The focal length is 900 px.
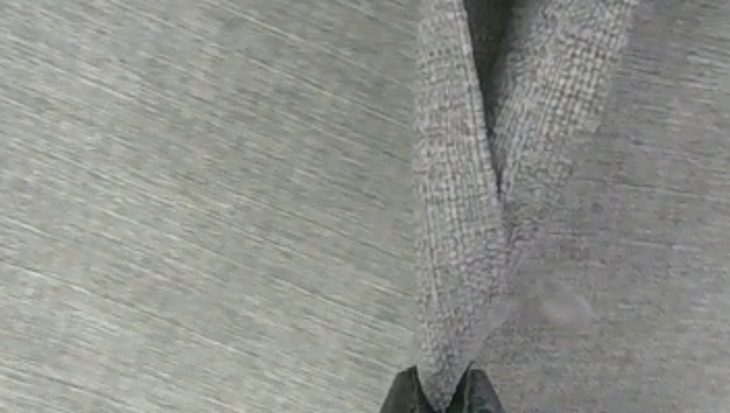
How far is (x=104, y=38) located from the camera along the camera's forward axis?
188mm

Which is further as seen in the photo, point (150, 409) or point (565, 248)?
point (150, 409)

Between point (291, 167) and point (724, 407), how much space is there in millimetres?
111

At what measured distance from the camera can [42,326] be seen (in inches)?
8.25

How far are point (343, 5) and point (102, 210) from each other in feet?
0.22

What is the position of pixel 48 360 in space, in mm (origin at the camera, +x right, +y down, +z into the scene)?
(-72, 36, 212)

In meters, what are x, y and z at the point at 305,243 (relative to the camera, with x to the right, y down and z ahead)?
(-0.012, 0.008, 0.196)

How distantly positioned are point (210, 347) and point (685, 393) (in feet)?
0.35

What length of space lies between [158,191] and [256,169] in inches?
0.86

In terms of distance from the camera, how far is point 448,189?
0.12 metres

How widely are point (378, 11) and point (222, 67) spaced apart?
3.3 cm

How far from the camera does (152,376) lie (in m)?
0.21

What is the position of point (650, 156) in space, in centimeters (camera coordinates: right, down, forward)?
(5.8, -1.0, 17.9)

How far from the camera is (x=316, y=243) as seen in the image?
0.20 meters

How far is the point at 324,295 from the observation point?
0.20m

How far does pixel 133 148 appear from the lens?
194 millimetres

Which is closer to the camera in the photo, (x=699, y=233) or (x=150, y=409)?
(x=699, y=233)

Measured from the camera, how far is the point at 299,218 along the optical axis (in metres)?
0.19

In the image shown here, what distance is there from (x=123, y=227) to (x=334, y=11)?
0.07m

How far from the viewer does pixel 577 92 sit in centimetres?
12.5
